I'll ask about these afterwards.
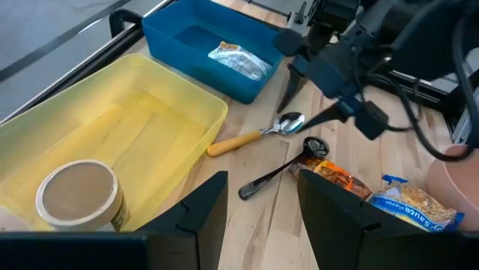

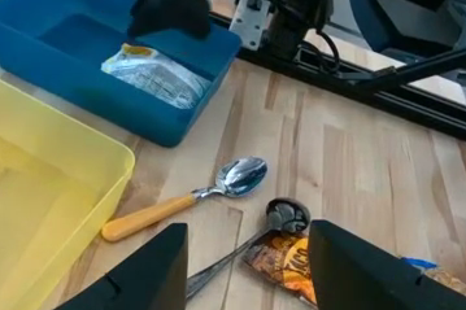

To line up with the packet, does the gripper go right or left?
left
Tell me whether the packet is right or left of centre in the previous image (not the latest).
right
